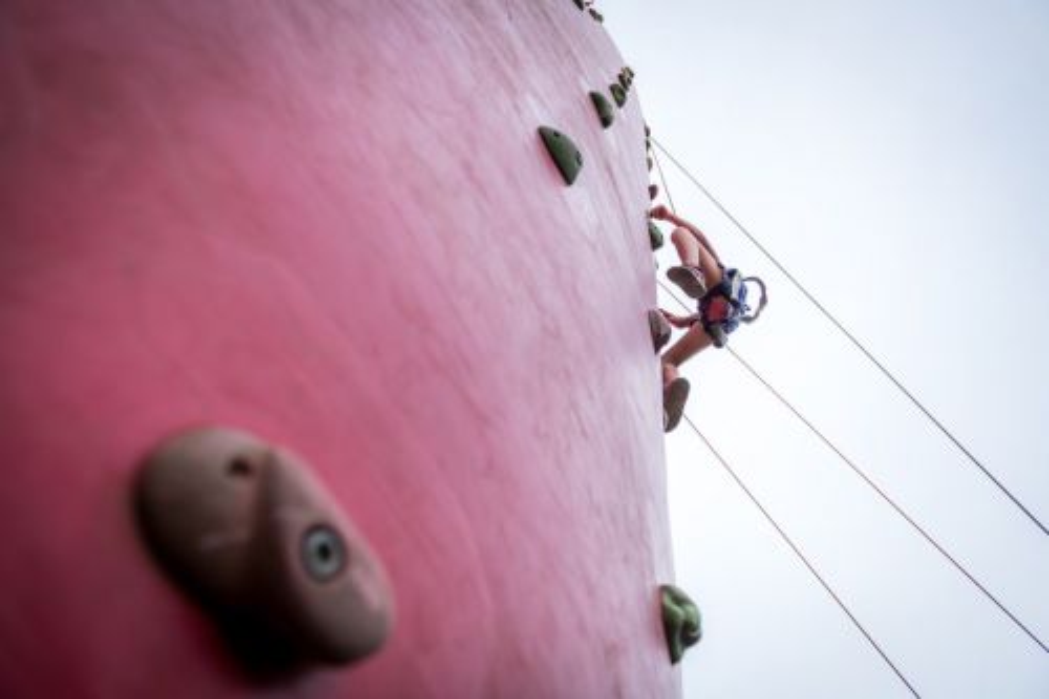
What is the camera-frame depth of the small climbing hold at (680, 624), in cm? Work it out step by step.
Edge pixels: (663, 584), (678, 663)
Actual size parallel to the image plane ≈ 20.1 cm
Apparent size = √((678 − 663)² + (663 − 584)²) = 80 px
Focal length ≈ 650 px
Depth = focal length × actual size ÷ apparent size = 650 × 20.1 ÷ 80 = 163.3 cm
